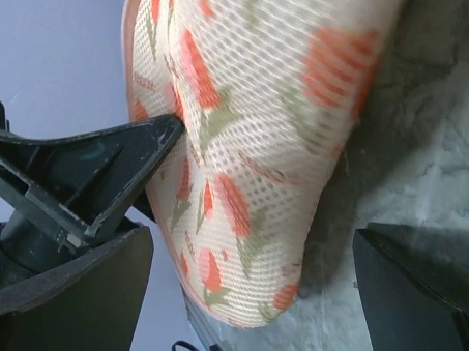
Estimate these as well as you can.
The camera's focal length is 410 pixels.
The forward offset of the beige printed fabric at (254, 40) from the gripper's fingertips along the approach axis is 14 mm.
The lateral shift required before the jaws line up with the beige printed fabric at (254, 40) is 2 mm to the right.
